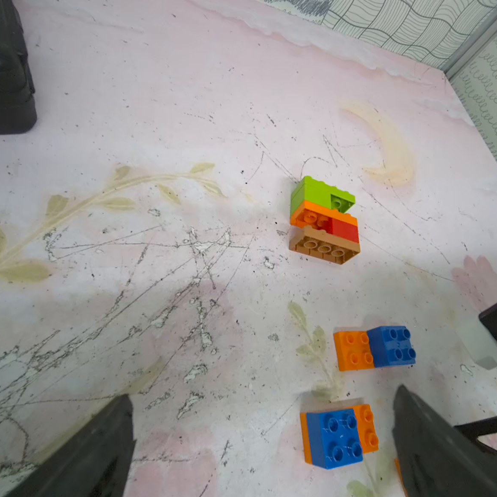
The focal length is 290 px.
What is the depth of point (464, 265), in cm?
40.0
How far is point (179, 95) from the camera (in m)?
0.32
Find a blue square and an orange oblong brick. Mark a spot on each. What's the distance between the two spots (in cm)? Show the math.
Blue square: at (332, 427), depth ≈ 20.6 cm
Orange oblong brick: at (354, 356), depth ≈ 25.6 cm
Difference in the image plane ≈ 4.4 cm
Depth difference = 25.6 − 20.6 = 5.0 cm
Distance = √(difference in the image plane² + depth difference²) = √(4.4² + 5.0²) = 6.7 cm
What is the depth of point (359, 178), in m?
0.39
